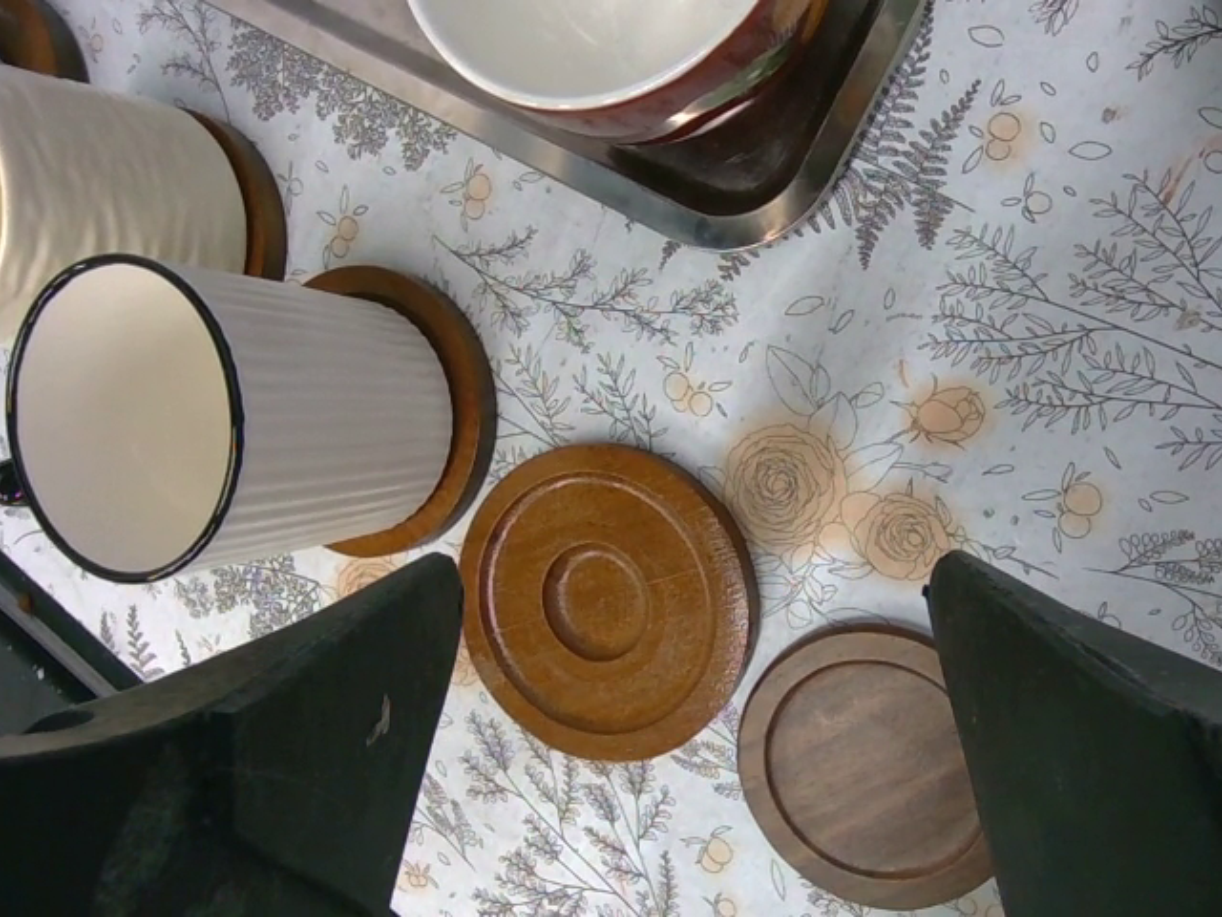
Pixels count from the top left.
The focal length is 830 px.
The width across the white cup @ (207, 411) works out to 8.0 cm.
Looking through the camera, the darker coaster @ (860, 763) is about 25.8 cm away.
